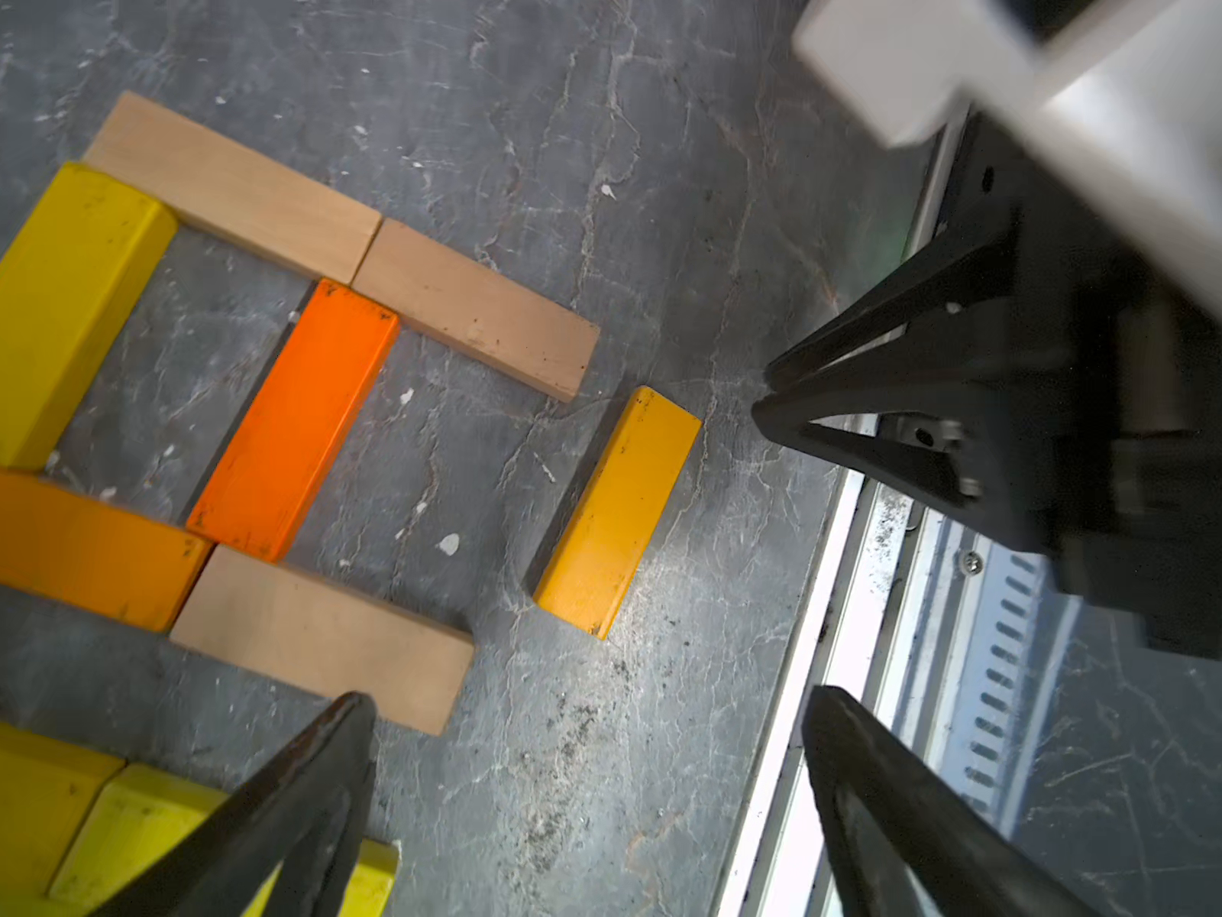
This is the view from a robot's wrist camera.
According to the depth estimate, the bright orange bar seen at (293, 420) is 0.17 m from the camera.
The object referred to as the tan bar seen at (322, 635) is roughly 0.09 m long.
